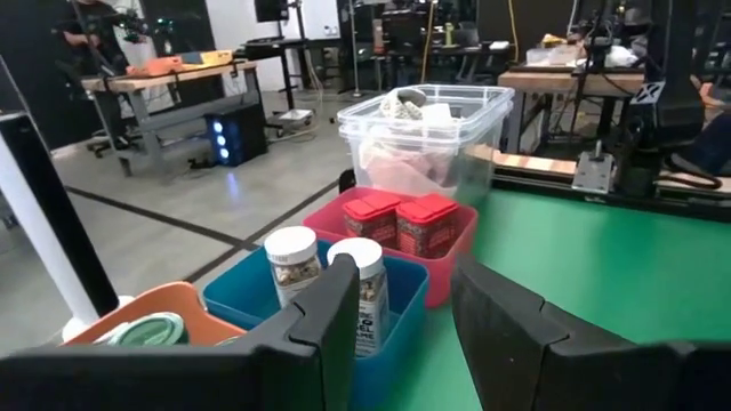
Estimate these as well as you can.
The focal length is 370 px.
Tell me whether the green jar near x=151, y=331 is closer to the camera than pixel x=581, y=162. Yes
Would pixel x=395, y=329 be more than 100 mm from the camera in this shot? Yes
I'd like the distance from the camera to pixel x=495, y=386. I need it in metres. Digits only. 0.076
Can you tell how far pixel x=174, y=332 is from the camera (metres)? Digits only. 0.236
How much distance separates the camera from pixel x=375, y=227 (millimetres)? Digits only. 441
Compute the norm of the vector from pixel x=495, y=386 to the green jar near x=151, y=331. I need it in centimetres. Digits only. 23.5
